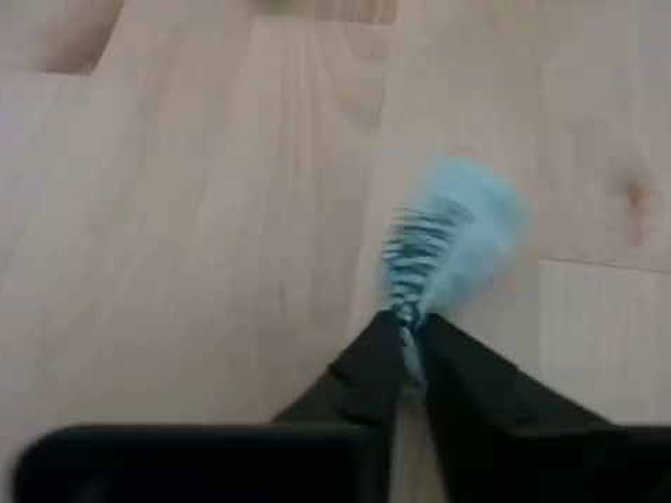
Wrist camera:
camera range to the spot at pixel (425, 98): 11.7 cm.
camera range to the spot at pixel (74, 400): 10.0 cm.
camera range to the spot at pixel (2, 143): 12.2 cm.
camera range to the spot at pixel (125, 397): 10.0 cm.
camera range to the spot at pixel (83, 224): 11.3 cm.
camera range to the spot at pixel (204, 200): 11.2 cm.
